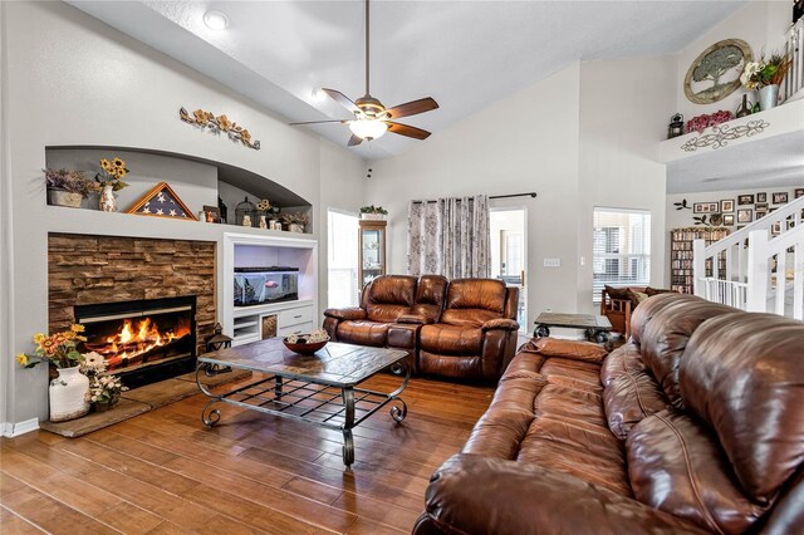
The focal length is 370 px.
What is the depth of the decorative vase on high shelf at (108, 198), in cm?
316.8
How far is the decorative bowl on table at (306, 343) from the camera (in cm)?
276.8
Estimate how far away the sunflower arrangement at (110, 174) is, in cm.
324.6
